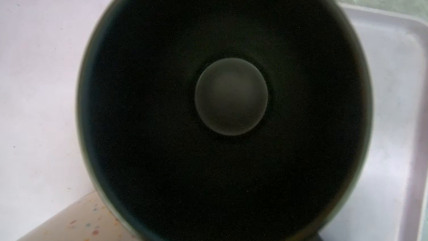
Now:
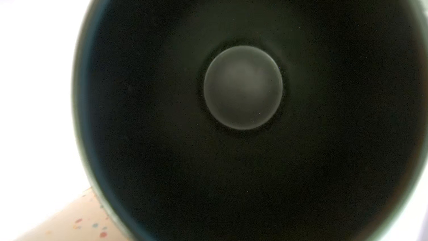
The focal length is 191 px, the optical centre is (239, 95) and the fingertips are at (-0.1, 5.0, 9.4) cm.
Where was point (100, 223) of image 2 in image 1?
[93, 223]
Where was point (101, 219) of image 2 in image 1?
[93, 219]
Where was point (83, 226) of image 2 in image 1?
[77, 226]
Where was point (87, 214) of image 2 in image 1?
[80, 216]
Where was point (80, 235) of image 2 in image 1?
[74, 234]
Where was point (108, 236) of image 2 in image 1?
[100, 234]
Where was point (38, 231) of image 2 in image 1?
[37, 233]
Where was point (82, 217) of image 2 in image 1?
[76, 219]
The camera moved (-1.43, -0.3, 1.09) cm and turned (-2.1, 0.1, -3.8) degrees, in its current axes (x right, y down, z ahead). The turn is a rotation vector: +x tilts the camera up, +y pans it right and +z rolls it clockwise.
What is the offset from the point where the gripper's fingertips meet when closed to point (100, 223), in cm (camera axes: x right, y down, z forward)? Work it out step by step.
Same point in image 1: (93, 223)
Lens distortion: small
With the camera's turn undone = (93, 223) rotated by (2.1, -0.1, 3.8) degrees = (88, 204)
Shift in y = 204 - 223 = -19 px
Pixels from centre = 204 - 95 = 109 px
Depth = (focal length · move down - pixels from centre · move ahead) / shift = (191 · (-0.3) - 109 · 1.09) / (-19) = (-57.3 - 118.81) / (-19) = -176.11 / (-19) = 9.3 cm
Right of the camera ≈ -6.7 cm
Down from the camera ≈ 5.8 cm
Offset = (right, down, depth) - fingertips = (-6.7, 5.8, 9.3) - (-0.1, 5.0, 9.4) = (-6.6, 0.8, -0.1) cm
Between the fingers? no
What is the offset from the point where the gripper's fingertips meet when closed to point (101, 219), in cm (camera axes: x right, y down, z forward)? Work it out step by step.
Same point in image 1: (93, 219)
Lens distortion: small
With the camera's turn undone = (93, 219) rotated by (2.1, -0.1, 3.8) degrees = (88, 200)
Shift in y = 200 - 219 = -19 px
Pixels from centre = 200 - 95 = 105 px
Depth = (focal length · move down - pixels from centre · move ahead) / shift = (191 · (-0.3) - 105 · 1.09) / (-19) = (-57.3 - 114.45) / (-19) = -171.75 / (-19) = 9.0 cm
Right of the camera ≈ -6.5 cm
Down from the camera ≈ 5.4 cm
Offset = (right, down, depth) - fingertips = (-6.5, 5.4, 9.0) - (-0.1, 5.0, 9.4) = (-6.4, 0.4, -0.4) cm
Between the fingers? no
